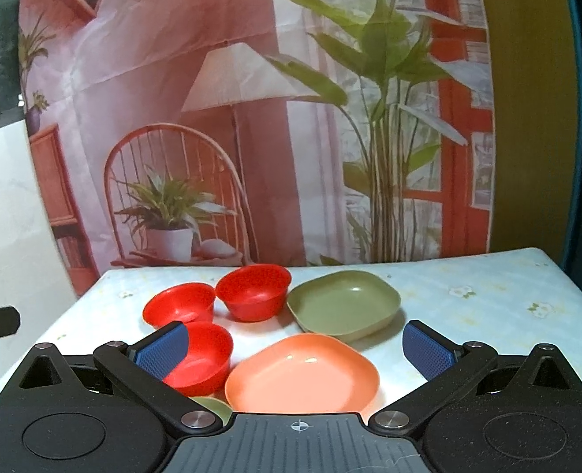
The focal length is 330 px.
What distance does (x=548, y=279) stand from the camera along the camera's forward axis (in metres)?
0.438

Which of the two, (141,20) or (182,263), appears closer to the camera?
(141,20)

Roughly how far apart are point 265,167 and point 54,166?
66.6 centimetres

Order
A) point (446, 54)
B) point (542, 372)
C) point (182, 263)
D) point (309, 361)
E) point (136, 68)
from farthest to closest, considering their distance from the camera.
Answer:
point (182, 263), point (136, 68), point (446, 54), point (309, 361), point (542, 372)

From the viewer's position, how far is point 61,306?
104.8 cm

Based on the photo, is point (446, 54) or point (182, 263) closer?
point (446, 54)

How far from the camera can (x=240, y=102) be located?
23.83 inches

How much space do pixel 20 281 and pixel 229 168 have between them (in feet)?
3.116

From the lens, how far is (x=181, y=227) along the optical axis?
2.476 feet

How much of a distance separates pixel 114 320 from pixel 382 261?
54.1 cm

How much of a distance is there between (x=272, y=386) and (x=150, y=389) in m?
0.313

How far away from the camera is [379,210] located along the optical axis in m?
0.629

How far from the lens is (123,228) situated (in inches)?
31.89

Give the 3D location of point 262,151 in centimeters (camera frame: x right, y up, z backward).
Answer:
(-5.8, 16.9, -63.9)

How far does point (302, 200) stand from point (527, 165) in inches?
18.96

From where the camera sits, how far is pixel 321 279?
517 millimetres

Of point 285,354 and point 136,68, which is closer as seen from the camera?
point 285,354

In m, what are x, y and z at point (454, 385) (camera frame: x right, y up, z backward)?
(0.038, -0.034, -0.064)

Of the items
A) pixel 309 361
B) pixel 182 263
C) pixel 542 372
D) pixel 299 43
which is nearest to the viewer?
pixel 542 372

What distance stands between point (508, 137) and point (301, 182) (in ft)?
1.395

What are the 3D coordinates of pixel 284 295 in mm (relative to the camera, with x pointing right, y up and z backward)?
(-9, -85, -470)

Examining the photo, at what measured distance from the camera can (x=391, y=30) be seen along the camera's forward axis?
48.5 cm

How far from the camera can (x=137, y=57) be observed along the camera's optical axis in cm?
60.8
